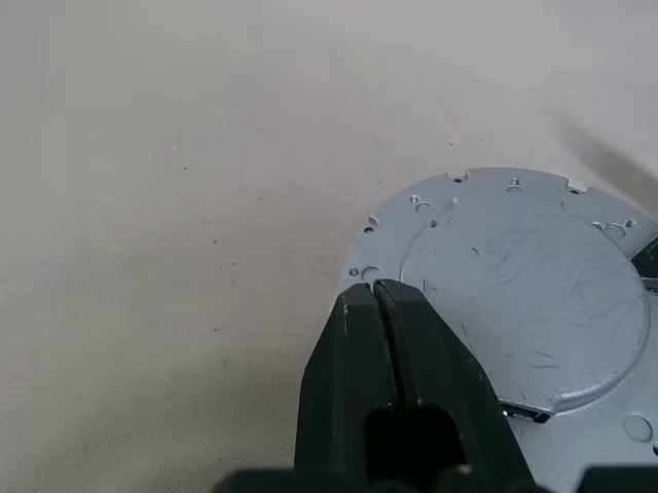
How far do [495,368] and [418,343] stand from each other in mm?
29

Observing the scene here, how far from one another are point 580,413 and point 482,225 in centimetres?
5.1

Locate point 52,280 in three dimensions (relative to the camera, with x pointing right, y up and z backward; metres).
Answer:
(-0.078, -0.009, -0.113)

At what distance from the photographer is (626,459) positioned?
0.075 m

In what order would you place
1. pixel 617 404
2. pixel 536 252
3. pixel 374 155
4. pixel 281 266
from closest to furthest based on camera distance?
pixel 617 404 < pixel 536 252 < pixel 281 266 < pixel 374 155

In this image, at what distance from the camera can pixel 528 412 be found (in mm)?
82

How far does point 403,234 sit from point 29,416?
10.4 centimetres

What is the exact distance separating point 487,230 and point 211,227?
3.40 inches

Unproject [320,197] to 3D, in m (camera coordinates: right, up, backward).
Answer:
(-0.003, 0.019, -0.153)

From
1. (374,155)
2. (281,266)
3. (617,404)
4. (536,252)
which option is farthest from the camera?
(374,155)

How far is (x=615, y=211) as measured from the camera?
11.1 centimetres

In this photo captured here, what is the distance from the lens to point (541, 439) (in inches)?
3.14

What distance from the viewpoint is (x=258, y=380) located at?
0.110 m

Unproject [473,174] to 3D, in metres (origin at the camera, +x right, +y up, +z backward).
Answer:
(0.045, 0.023, -0.125)

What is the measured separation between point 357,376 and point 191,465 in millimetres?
57

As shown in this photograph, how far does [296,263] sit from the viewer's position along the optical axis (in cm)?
13.4

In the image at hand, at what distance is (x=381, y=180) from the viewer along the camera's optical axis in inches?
6.52

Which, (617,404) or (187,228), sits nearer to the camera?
(617,404)

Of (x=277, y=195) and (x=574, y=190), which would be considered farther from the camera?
(x=277, y=195)

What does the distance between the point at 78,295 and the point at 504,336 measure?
112 millimetres

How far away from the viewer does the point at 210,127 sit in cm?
16.3

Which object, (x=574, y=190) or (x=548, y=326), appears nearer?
(x=548, y=326)

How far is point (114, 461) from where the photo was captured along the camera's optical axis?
0.092 metres
